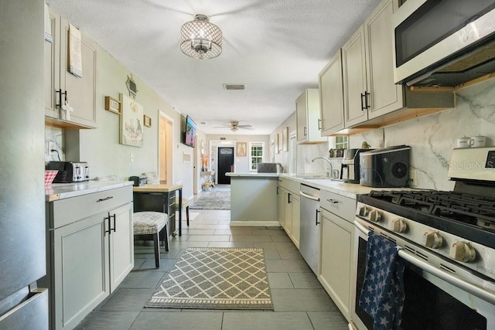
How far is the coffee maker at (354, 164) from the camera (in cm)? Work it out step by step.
Opposite edges: (355, 148), (355, 183)
Physical size ≈ 30.7 cm
Size in the image = 183 − 148 = 35 px
Focal length ≈ 250 px
Distance from the camera = focal length × physical size / size in the image = 250 × 30.7 / 35 = 219.3 cm
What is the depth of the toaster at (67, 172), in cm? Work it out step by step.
Opposite edges: (45, 169), (89, 169)
Physical size ≈ 33.1 cm
Size in the image = 89 − 45 = 44 px
Distance from the camera = focal length × physical size / size in the image = 250 × 33.1 / 44 = 188.1 cm
